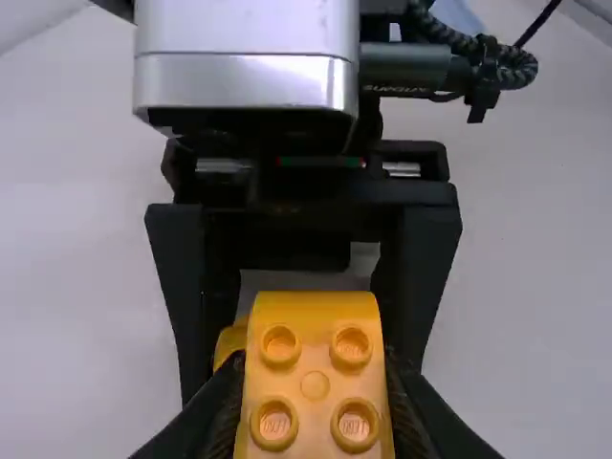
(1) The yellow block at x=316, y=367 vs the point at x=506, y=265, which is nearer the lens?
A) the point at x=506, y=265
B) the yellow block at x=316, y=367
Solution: B) the yellow block at x=316, y=367
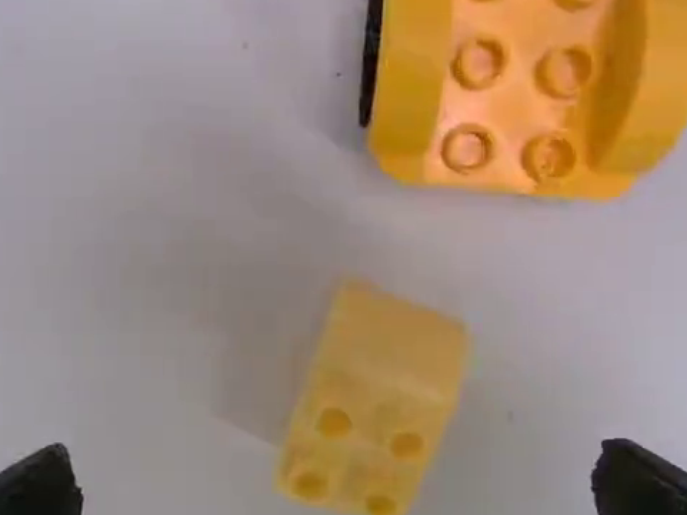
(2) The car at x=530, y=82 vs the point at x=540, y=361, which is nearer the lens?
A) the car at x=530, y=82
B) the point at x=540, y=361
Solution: A) the car at x=530, y=82
